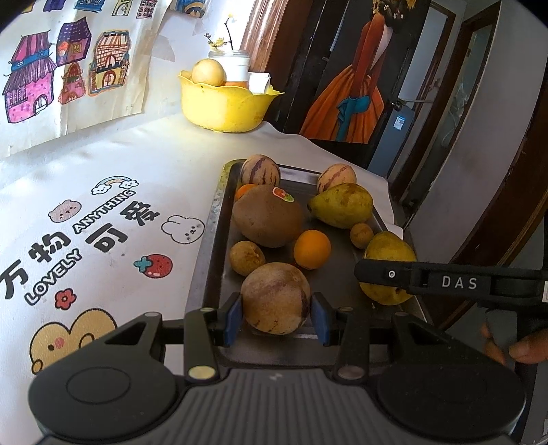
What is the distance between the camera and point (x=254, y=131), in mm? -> The camera sees point (x=254, y=131) at a depth of 502 mm.
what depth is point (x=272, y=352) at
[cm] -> The camera sees point (x=272, y=352) at a depth of 15.3 cm.
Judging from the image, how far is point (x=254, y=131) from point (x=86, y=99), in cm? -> Point (x=254, y=131) and point (x=86, y=99) are 34.2 cm apart.
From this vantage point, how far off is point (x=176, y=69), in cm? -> The camera is separated from point (x=176, y=69) by 40.4 cm.
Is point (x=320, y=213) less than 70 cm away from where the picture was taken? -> yep
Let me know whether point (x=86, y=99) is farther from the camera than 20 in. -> nope
